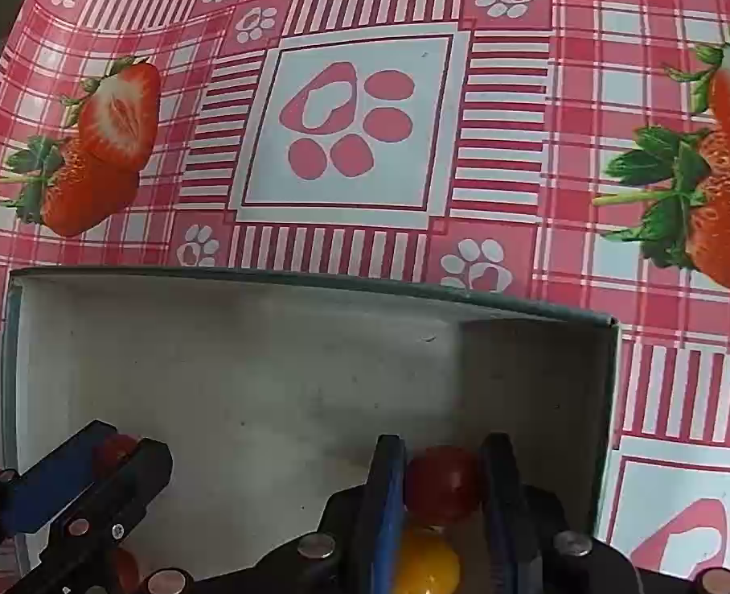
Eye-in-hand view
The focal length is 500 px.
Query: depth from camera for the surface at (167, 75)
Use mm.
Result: 193 millimeters
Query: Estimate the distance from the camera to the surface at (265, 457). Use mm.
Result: 147 millimeters
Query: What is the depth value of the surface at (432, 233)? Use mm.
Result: 139 millimeters
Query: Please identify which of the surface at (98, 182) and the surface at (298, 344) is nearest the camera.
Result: The surface at (298, 344)
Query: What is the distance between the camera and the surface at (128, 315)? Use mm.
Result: 175 millimeters
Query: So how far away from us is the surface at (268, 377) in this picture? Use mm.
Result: 149 millimeters
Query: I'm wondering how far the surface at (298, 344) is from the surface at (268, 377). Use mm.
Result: 15 millimeters
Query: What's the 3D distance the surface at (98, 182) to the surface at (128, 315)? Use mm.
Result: 68 millimeters
